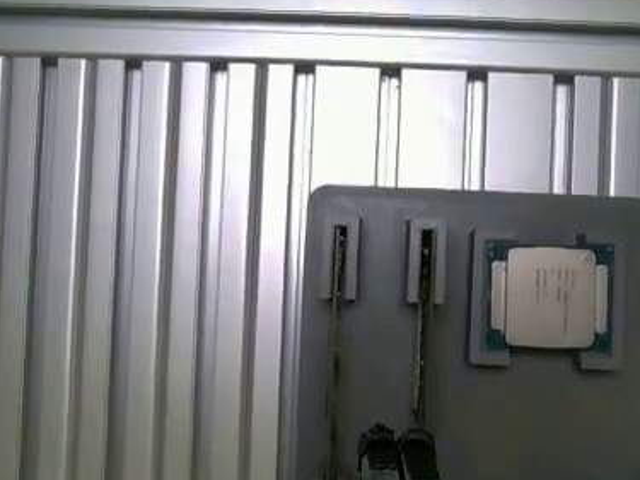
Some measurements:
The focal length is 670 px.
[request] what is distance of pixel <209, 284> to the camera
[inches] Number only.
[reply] 12.3
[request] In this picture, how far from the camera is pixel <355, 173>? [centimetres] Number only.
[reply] 30.8
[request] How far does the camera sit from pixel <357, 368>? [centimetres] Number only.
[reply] 29.4
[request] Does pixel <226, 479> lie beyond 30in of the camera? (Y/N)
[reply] N
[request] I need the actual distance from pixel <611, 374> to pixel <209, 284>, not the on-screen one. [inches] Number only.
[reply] 7.2
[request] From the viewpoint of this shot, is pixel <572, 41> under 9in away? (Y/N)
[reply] N
